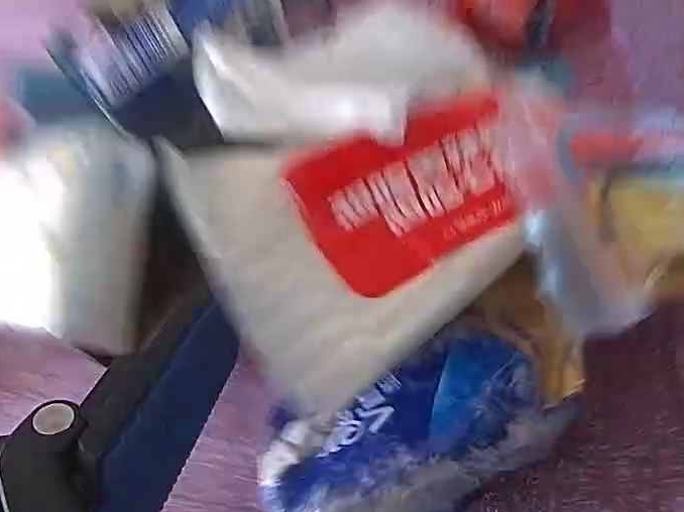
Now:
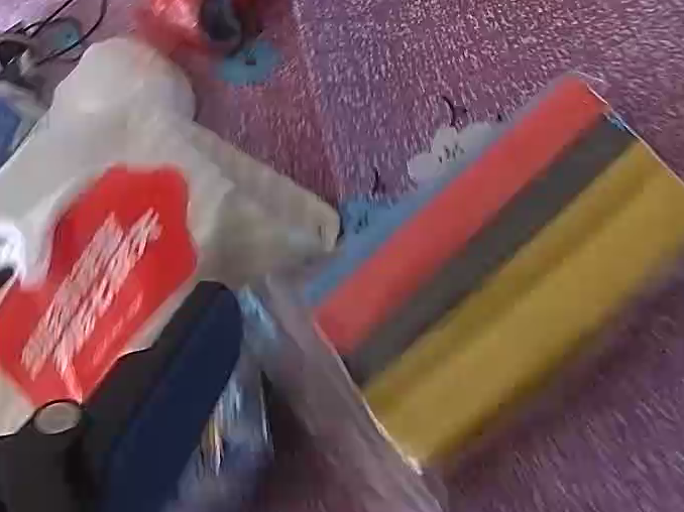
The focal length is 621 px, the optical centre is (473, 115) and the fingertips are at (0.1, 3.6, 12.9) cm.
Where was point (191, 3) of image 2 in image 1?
[524, 3]
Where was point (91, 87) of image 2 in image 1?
[396, 32]
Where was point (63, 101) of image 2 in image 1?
[362, 36]
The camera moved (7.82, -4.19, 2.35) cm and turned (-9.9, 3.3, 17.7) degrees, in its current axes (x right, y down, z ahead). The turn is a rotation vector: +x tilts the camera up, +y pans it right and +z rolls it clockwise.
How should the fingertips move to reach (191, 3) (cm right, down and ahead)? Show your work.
In image 1: (524, 3)
Lens distortion: too large to triangulate
Depth ≈ 18.5 cm
Right of the camera ≈ -9.2 cm
Down from the camera ≈ -3.7 cm
From the fingertips = (right, down, depth) - fingertips = (-9.2, -3.7, 18.5) - (0.1, 3.6, 12.9) = (-9.3, -7.3, 5.6) cm
Between the fingers? no
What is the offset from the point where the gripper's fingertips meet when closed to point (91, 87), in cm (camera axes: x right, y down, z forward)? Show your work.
In image 1: (396, 32)
Lens distortion: too large to triangulate
Depth ≈ 18.1 cm
Right of the camera ≈ -12.9 cm
Down from the camera ≈ -1.0 cm
From the fingertips = (right, down, depth) - fingertips = (-12.9, -1.0, 18.1) - (0.1, 3.6, 12.9) = (-13.0, -4.6, 5.2) cm
Between the fingers? no
